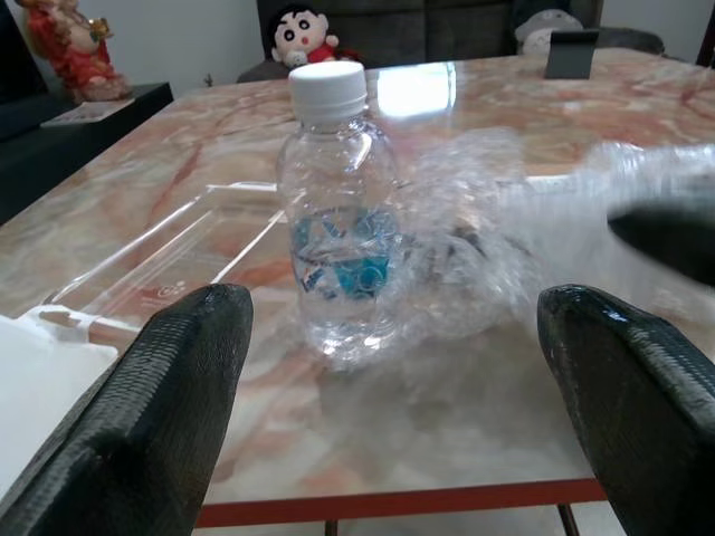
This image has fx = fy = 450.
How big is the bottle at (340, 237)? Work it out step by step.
Actual span ~ 14.0 cm
Edge pixels: (331, 61), (347, 360)
Apparent span = sqrt((347 - 331)**2 + (360 - 61)**2) = 299 px
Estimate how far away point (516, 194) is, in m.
0.188
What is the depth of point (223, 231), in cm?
36.5
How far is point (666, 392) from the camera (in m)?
0.061
